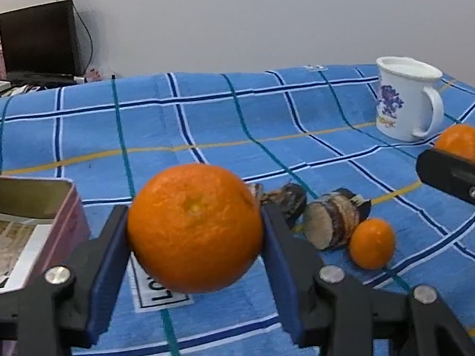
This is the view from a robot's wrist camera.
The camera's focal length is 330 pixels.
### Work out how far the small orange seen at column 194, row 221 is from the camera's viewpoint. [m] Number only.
0.094

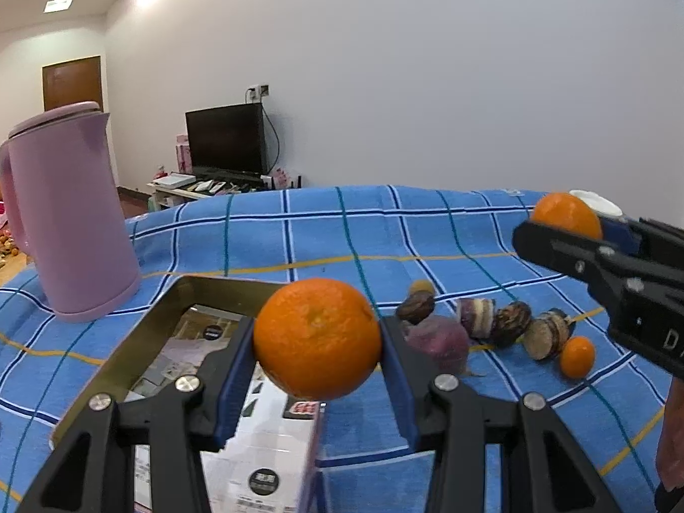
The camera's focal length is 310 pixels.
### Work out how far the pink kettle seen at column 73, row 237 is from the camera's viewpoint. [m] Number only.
0.240

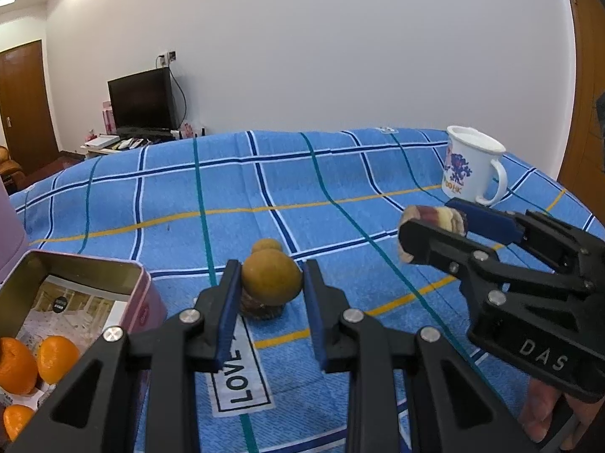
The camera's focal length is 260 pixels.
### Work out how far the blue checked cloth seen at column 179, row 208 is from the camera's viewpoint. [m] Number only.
0.280

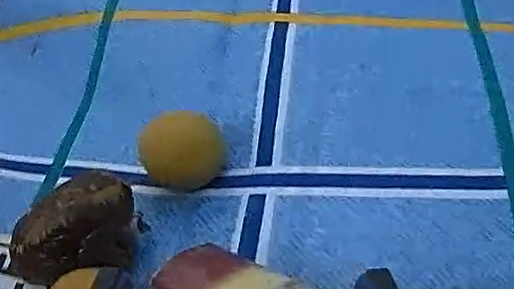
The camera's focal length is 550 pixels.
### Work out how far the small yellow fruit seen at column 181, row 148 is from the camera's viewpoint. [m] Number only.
0.169

